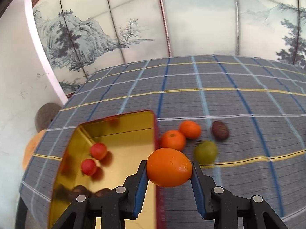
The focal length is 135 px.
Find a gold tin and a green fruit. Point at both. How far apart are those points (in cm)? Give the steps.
Gold tin: pixel (124, 131), depth ≈ 26.9 cm
Green fruit: pixel (205, 151), depth ≈ 18.6 cm
Difference across the image ≈ 14.7 cm
Depth difference = 26.9 − 18.6 = 8.3 cm
Total distance = √(difference across the image² + depth difference²) = √(14.7² + 8.3²) = 16.9 cm
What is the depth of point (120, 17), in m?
0.75
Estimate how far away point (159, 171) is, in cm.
9.9
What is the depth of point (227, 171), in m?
0.19
